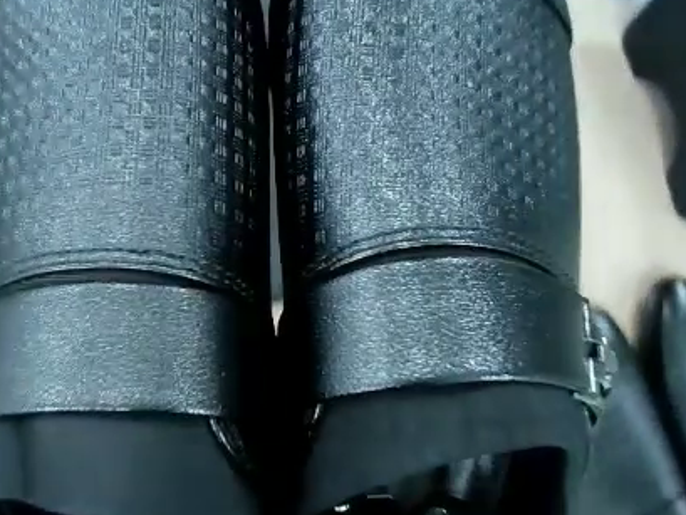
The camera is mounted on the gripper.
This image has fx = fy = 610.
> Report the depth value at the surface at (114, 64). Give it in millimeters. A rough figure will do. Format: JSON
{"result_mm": 107}
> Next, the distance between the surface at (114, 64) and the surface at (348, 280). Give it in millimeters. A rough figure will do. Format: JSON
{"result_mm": 60}
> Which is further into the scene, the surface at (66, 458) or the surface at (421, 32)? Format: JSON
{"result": "surface at (421, 32)"}
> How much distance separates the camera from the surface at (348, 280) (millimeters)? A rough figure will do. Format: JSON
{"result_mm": 108}
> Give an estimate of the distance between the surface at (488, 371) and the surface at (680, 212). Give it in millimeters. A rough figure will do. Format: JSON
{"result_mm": 418}
